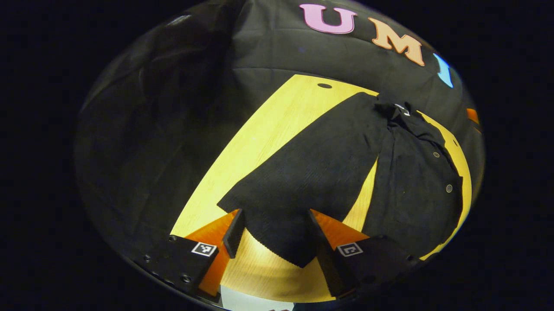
So how far is the point at x=326, y=137 from the point at x=318, y=124?
(A) 4 centimetres (B) 2 centimetres
Answer: A
Could you estimate how far the point at x=318, y=124 is from the camera?
(A) 106 centimetres (B) 50 centimetres (C) 223 centimetres (D) 24 centimetres
Answer: D
Estimate the camera's range to the point at x=368, y=185.
(A) 16 centimetres (B) 6 centimetres (C) 9 centimetres (D) 3 centimetres
Answer: A
depth of the point at x=354, y=100
(A) 31 centimetres (B) 51 centimetres (C) 82 centimetres (D) 19 centimetres
Answer: A
Give me the difference in range between the point at x=177, y=193 and the point at x=338, y=109, the first being farther.
(A) 3 centimetres (B) 6 centimetres (C) 13 centimetres (D) 1 centimetre
Answer: C
The point at x=230, y=158 is less than 41 centimetres from camera, true?
(A) No (B) Yes
Answer: B
